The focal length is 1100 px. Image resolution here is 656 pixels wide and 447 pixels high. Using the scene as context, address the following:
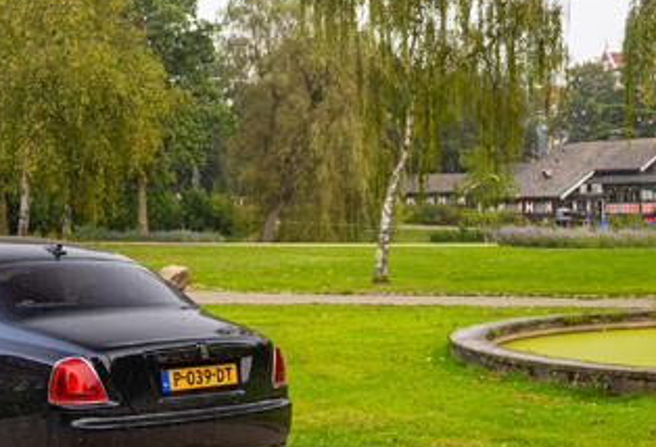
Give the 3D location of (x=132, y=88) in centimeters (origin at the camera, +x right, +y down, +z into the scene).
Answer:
(-564, -389, 3139)

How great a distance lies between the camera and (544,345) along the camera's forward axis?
13.4 m

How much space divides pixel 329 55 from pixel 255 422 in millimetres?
21154

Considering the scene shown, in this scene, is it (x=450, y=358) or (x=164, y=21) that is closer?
(x=450, y=358)

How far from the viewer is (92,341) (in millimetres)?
5652

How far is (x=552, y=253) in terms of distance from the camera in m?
39.7

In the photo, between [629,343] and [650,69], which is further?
[650,69]

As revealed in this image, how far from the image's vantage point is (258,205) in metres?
54.6

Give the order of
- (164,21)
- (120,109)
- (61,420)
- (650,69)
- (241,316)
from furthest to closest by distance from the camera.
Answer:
(164,21) > (120,109) > (650,69) > (241,316) > (61,420)

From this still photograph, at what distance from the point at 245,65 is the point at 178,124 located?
451 centimetres

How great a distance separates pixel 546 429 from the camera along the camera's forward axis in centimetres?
877

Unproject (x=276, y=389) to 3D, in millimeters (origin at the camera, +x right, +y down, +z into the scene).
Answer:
(-296, 949, 6335)

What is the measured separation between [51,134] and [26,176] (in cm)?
183

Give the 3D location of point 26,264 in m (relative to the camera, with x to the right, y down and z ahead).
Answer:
(-1.80, 0.24, 6.47)

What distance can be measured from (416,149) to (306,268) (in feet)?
25.0

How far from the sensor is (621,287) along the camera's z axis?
2554 cm

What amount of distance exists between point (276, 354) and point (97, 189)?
2550cm

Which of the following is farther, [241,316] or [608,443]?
[241,316]

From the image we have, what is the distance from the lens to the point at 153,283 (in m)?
6.93

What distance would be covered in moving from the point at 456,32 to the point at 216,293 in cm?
810

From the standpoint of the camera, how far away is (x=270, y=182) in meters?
53.4

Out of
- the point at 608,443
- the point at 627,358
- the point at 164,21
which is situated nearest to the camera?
the point at 608,443

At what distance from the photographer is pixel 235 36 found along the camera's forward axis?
182ft
